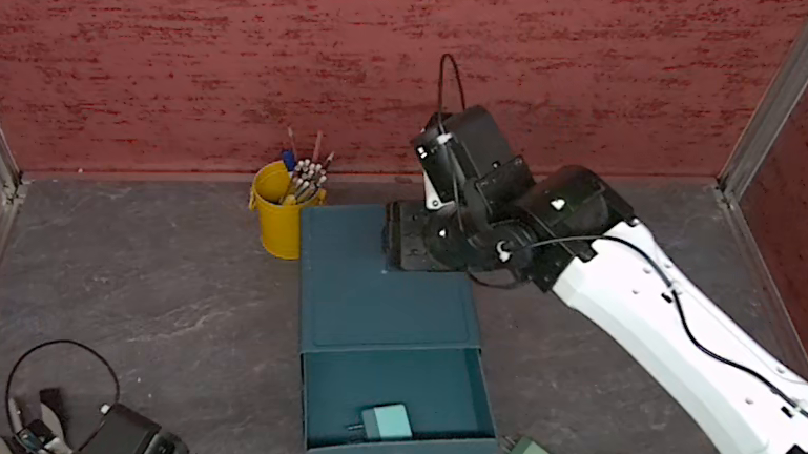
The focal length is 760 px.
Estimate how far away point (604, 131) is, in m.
1.200
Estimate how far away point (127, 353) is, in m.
1.025
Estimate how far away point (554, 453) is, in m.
0.922
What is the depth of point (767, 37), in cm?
107.2
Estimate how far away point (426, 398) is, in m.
0.808
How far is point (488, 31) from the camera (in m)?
1.054
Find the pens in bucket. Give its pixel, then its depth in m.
(310, 176), 1.004 m
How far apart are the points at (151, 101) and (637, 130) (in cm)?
75.4
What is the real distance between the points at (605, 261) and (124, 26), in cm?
79.1
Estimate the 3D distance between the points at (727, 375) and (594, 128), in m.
0.789
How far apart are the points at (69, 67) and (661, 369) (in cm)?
92.4
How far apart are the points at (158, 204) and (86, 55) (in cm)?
24.7
